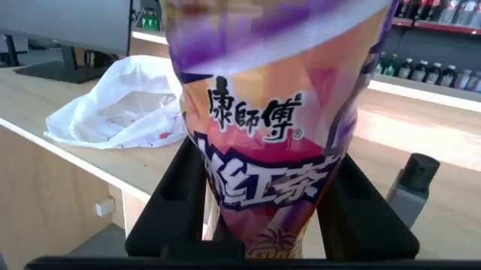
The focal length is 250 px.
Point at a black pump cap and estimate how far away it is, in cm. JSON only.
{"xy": [422, 167], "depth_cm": 23.0}
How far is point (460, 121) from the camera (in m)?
0.545
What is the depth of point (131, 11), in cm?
77.3
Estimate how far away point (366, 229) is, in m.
0.068
